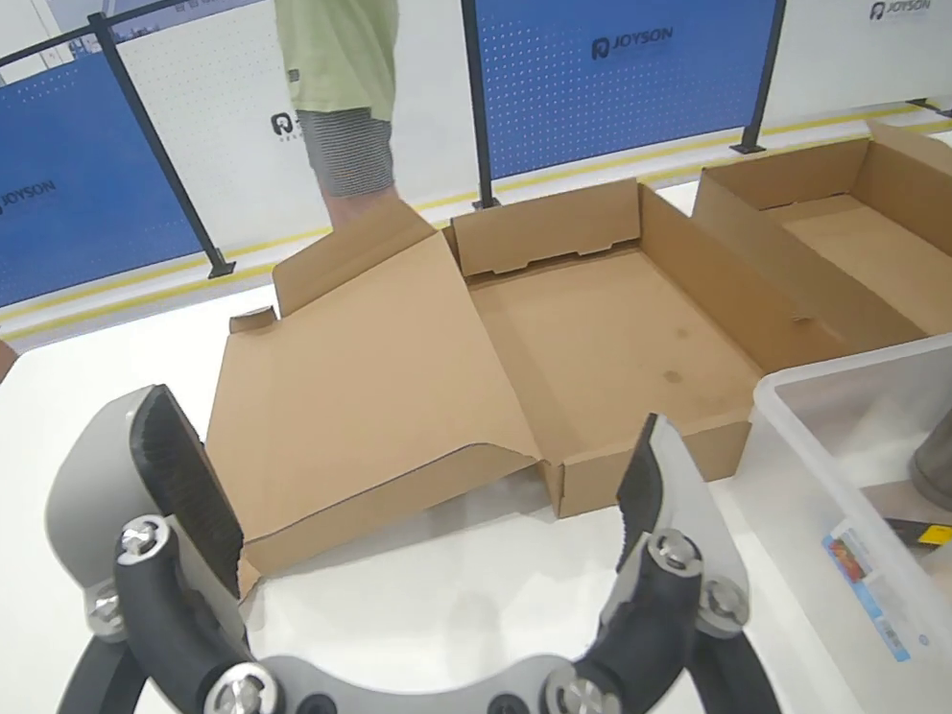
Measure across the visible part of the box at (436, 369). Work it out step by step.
Real span ≈ 54.9 cm
Opposite edges: (210, 423), (843, 274)
Span in pixels = sqrt((843 - 210)^2 + (423 - 274)^2) = 650 px
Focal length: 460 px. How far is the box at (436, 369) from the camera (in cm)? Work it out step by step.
Depth = focal length * real span / span in pixels = 460 * 54.9 / 650 = 38.9 cm
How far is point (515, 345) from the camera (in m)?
0.43
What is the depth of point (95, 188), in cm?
218.1
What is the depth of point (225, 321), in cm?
55.5
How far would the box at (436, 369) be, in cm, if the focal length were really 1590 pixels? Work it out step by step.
Depth = focal length * real span / span in pixels = 1590 * 54.9 / 650 = 134.3 cm
